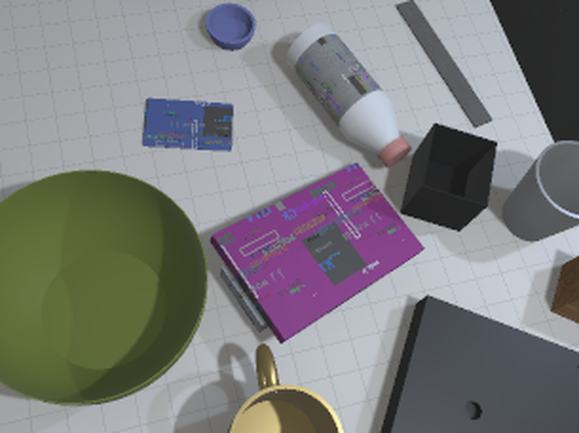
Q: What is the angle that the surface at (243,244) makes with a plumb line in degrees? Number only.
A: 78
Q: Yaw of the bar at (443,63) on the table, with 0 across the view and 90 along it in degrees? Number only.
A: 63
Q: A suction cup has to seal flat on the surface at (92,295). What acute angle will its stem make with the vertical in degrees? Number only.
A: 0
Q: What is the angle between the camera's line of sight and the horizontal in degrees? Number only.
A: 66
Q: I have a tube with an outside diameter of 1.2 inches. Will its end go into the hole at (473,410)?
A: No
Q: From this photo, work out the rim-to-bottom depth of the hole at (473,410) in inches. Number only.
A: 0.4
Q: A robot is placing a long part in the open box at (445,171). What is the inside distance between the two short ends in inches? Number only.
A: 2.6
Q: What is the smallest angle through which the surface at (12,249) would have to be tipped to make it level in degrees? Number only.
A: 68
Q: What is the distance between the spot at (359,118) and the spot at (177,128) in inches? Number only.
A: 6.9
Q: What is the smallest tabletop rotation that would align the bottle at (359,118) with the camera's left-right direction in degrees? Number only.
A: 55
